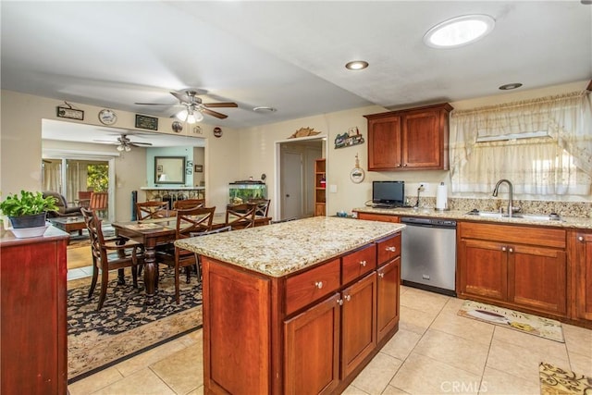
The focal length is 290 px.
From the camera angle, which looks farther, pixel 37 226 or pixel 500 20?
pixel 500 20

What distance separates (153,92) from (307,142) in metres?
4.17

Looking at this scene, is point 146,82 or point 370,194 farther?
point 370,194

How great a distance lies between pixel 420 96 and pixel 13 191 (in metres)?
4.98

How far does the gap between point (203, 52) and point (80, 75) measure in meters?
1.52

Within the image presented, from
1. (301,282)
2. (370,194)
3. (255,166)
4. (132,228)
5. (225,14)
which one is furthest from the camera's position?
(255,166)

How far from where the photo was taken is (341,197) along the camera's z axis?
4570 mm

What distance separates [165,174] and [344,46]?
837 centimetres

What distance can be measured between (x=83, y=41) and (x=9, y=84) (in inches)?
73.6

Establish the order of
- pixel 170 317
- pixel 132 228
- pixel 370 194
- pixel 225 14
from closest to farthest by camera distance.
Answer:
pixel 225 14
pixel 170 317
pixel 132 228
pixel 370 194

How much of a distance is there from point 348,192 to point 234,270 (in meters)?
3.33

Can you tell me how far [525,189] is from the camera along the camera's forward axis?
308 cm

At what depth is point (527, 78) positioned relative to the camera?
2.72 m

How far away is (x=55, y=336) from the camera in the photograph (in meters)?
1.49

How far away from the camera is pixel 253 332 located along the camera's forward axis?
1290 millimetres

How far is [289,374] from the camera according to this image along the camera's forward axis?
4.14 feet

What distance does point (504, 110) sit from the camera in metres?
3.16

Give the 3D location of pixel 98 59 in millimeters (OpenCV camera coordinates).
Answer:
(-1782, -1243, 2609)

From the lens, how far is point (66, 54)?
8.25 ft

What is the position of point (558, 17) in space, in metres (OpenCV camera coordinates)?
(1.57, -1.08, 1.73)

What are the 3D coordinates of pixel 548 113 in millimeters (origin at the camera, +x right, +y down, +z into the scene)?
(2567, -857, 2945)

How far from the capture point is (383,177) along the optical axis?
4.11 m
